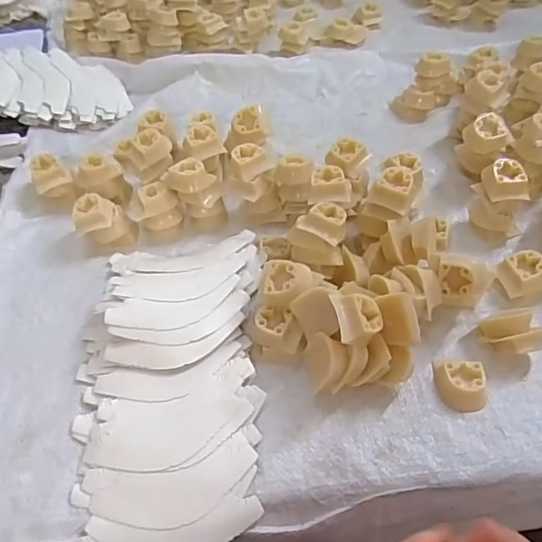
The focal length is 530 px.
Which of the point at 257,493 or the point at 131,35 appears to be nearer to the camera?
the point at 257,493

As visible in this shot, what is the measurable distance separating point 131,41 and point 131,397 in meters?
0.587

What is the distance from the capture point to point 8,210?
566mm

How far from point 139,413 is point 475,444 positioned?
25.5 cm

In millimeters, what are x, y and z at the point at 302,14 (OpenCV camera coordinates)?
(52, -423, 872)

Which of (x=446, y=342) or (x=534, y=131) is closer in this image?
(x=446, y=342)

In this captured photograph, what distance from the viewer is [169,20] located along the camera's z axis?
76.1 cm

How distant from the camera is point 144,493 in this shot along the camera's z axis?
374 millimetres

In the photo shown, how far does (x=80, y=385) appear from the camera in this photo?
0.437 m

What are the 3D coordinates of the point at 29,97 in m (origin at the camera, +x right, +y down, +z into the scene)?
(-0.305, -0.219, 0.668)

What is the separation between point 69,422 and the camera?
414 mm

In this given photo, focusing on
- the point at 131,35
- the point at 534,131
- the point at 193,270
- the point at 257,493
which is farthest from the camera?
the point at 131,35

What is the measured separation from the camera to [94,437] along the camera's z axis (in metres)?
0.398

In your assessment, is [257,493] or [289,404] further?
[289,404]

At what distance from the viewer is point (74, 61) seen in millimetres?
738

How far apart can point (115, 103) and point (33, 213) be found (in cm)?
20.7

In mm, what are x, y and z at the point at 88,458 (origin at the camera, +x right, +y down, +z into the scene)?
(-135, 138, 390)

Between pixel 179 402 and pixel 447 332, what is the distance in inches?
9.39

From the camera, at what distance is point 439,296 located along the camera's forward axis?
0.440m

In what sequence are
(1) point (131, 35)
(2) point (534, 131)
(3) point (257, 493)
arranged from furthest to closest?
(1) point (131, 35) > (2) point (534, 131) > (3) point (257, 493)

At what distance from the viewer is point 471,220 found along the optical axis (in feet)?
1.768

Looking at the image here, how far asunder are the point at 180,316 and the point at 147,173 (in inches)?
7.78

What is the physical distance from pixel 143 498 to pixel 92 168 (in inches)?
13.48
